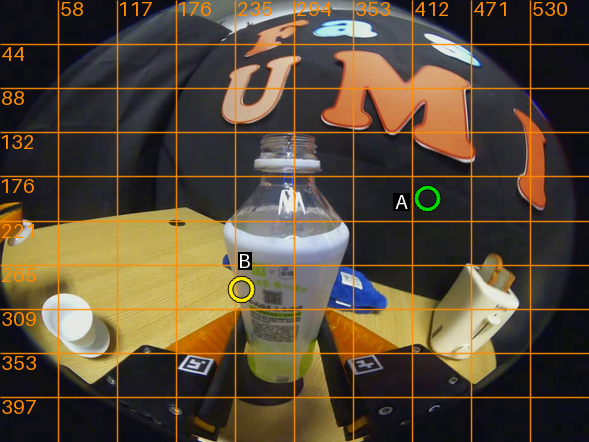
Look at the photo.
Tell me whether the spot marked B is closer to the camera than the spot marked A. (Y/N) Y
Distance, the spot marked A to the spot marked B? 15.2 inches or so.
